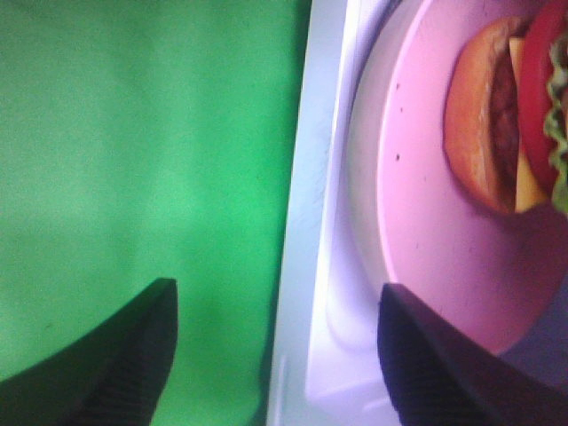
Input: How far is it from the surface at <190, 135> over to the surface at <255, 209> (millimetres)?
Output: 52
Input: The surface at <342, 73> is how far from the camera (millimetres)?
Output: 195
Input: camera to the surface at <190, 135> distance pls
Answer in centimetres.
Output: 21
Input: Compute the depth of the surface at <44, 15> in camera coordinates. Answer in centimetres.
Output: 17
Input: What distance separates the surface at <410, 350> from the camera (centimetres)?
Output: 10
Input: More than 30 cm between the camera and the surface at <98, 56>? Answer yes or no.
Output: no
